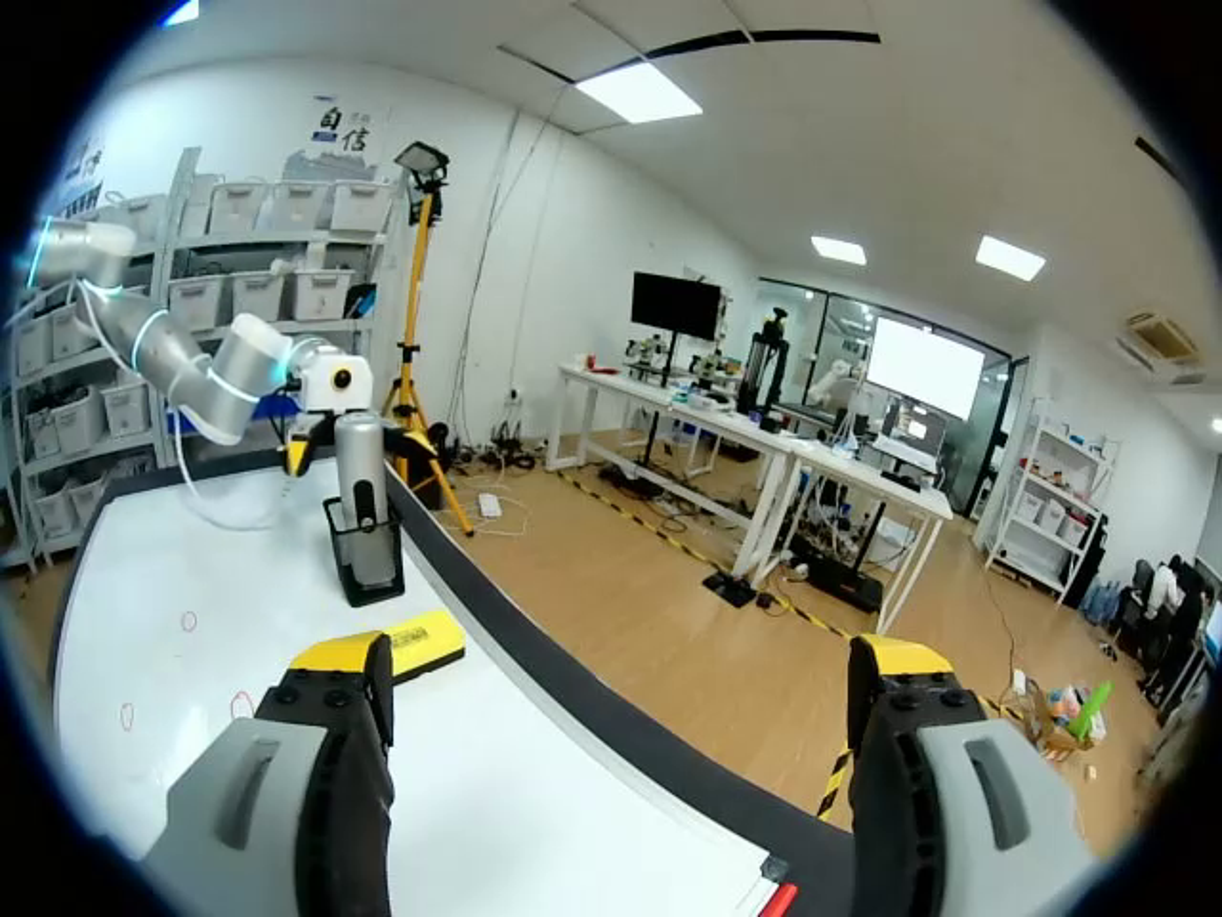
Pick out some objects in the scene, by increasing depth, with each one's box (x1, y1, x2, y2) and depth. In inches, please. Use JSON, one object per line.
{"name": "black holder", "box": [323, 497, 405, 608], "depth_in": 13.3}
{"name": "white storage bin", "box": [330, 180, 391, 233], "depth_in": 46.8}
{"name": "white storage bin", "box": [294, 269, 353, 321], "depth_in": 50.7}
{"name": "white desk", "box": [752, 439, 953, 632], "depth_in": 51.1}
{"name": "black monitor", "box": [632, 271, 722, 340], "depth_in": 95.6}

